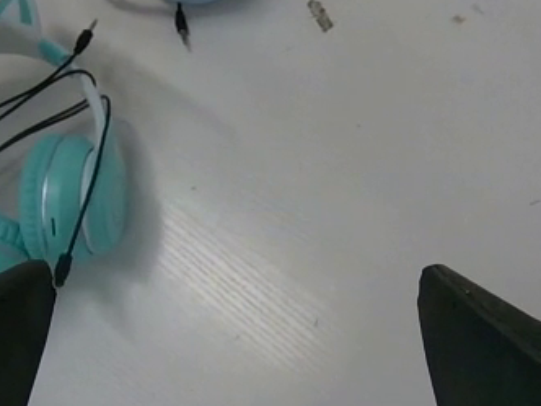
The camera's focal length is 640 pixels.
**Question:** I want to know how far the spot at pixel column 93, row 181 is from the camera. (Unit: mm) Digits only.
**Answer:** 384

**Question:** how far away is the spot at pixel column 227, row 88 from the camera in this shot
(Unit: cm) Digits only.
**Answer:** 47.0

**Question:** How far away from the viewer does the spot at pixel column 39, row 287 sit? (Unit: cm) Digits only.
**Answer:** 14.0

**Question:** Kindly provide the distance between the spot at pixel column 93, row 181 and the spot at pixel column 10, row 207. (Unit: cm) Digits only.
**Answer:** 11.3

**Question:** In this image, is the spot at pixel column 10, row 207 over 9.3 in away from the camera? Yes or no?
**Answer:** yes

